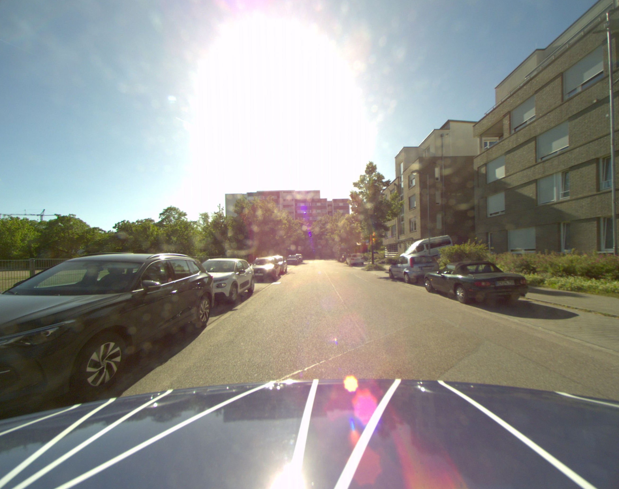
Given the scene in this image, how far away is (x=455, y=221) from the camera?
28758mm

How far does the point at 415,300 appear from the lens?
8.36m

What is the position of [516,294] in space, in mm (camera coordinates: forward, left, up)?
(6297, -5559, -1349)

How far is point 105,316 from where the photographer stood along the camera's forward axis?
2960mm

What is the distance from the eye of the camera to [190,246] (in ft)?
162

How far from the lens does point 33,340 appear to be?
230 cm

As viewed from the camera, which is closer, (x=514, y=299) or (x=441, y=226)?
(x=514, y=299)

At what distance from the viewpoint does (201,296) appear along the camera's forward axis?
5351mm

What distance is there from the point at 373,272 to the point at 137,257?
5004 centimetres

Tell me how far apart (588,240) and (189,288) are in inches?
753

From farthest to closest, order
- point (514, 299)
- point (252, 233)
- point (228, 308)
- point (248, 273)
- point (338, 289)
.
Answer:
point (252, 233) → point (338, 289) → point (248, 273) → point (228, 308) → point (514, 299)

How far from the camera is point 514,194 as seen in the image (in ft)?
57.9

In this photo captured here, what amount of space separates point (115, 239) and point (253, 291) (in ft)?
196

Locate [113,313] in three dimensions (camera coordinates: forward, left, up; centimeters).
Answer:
(313, 250, -88)

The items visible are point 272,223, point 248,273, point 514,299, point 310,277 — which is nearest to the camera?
point 514,299

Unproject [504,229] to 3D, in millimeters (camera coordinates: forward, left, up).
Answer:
(18465, -15114, 1142)

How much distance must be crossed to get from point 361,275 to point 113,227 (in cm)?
5965

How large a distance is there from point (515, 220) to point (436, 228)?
36.9 ft

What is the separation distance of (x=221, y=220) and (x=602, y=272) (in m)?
55.4

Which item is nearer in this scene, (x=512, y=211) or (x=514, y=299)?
(x=514, y=299)

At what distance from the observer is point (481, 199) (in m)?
21.4

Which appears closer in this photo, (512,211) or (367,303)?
(367,303)

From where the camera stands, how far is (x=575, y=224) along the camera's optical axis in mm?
13414
